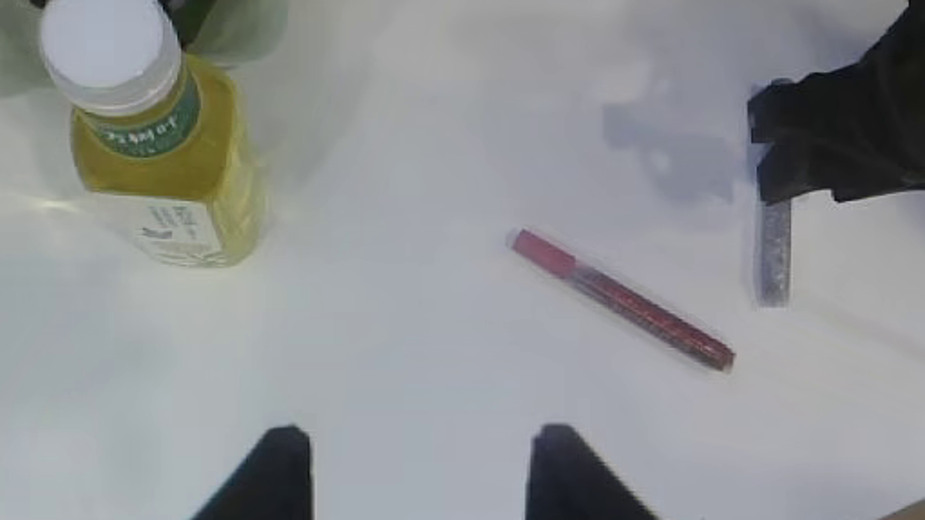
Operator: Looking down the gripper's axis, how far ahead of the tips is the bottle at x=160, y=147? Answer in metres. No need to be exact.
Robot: Roughly 0.21 metres
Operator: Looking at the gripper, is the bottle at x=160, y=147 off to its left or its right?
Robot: Left
